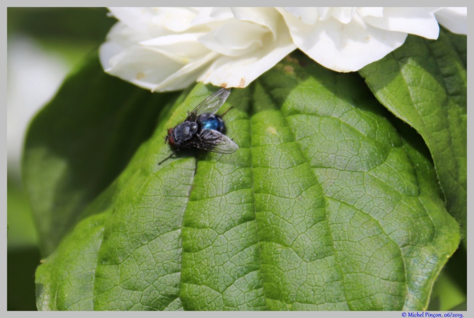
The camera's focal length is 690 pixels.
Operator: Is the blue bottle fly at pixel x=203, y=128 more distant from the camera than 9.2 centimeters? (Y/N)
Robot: Y
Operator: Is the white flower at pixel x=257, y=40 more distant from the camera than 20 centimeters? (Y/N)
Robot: N
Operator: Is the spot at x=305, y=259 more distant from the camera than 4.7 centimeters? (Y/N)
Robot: Y
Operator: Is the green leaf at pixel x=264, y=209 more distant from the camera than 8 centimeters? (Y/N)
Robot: Y
